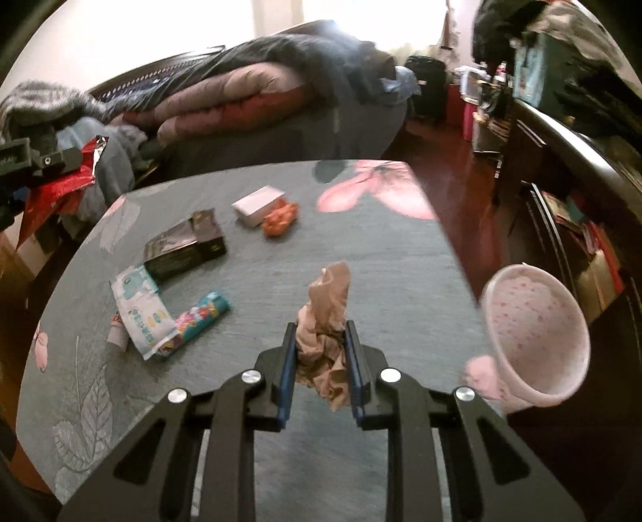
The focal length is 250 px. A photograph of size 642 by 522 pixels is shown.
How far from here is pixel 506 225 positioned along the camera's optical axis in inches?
33.25

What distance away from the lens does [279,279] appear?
0.673ft

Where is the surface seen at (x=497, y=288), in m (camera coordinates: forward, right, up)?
(0.292, 0.254, -0.031)

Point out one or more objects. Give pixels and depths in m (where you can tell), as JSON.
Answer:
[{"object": "crumpled beige wad", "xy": [327, 321], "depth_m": 0.105}, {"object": "table", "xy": [381, 257], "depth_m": 0.213}, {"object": "pink bin", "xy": [538, 337]}]

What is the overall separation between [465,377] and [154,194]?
1.620 feet

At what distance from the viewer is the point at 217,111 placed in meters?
0.499

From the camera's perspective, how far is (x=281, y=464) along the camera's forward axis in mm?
110

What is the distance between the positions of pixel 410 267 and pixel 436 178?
4.529 feet

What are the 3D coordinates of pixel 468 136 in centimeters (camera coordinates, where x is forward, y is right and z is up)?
(172.8, 133.7, 118.3)

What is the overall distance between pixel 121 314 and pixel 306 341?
0.169 meters

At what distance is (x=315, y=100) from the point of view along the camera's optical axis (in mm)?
486

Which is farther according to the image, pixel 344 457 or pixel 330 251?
pixel 330 251

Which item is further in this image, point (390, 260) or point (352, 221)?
point (352, 221)

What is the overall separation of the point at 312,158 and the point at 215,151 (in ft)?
0.933

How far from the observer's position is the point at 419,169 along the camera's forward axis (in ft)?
4.582

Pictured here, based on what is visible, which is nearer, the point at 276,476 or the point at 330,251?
the point at 276,476

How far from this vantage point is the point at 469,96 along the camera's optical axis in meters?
1.463

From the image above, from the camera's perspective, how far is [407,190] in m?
0.287
